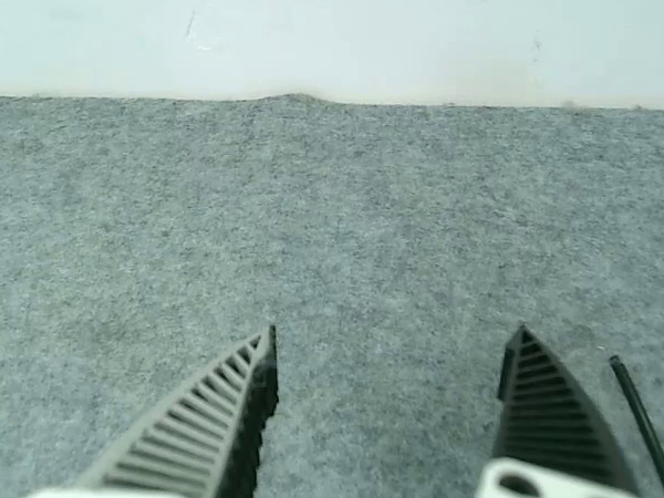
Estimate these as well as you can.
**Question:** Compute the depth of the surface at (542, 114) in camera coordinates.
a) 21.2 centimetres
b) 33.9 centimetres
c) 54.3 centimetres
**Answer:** b) 33.9 centimetres

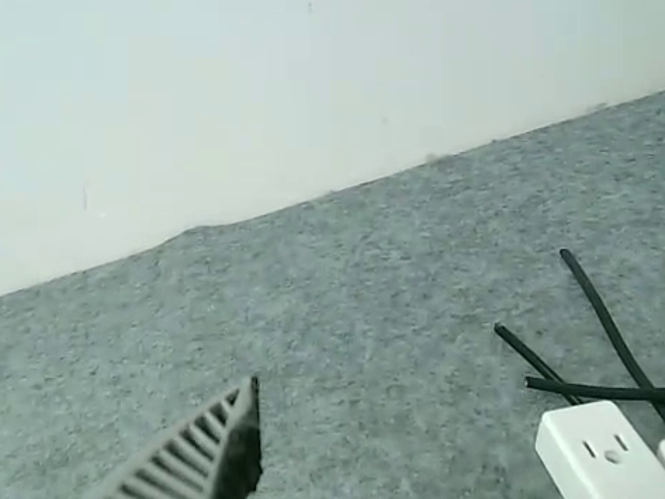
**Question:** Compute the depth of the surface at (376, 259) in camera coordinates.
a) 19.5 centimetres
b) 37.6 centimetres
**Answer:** b) 37.6 centimetres

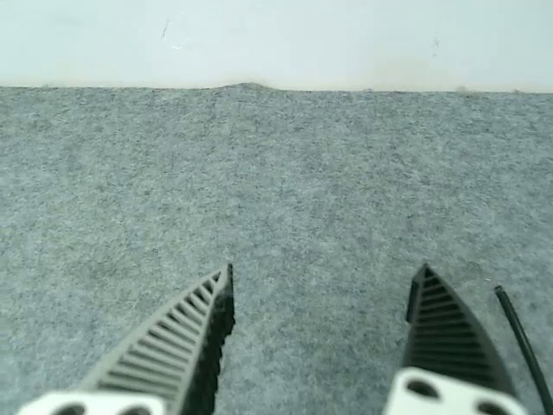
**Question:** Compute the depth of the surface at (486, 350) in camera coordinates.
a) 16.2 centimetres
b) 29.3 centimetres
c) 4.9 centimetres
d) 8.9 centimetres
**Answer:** d) 8.9 centimetres

